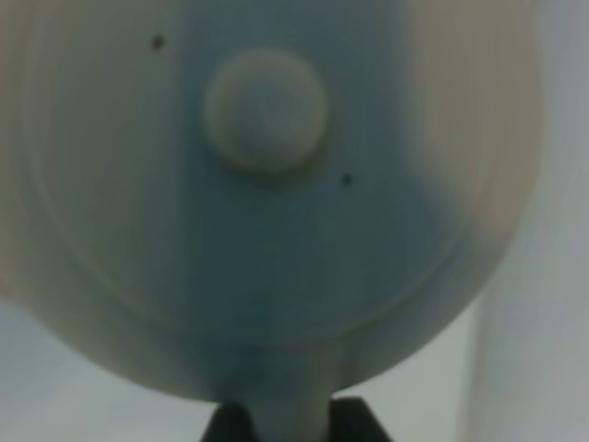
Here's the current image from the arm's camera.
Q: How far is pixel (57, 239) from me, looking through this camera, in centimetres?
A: 16.4 centimetres
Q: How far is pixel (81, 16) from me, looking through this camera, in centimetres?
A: 16.0 centimetres
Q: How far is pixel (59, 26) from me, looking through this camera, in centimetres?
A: 16.1 centimetres
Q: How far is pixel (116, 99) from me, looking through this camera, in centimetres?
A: 16.2 centimetres
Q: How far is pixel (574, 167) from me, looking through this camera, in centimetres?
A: 37.5 centimetres
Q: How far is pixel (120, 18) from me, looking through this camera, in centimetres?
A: 16.0 centimetres
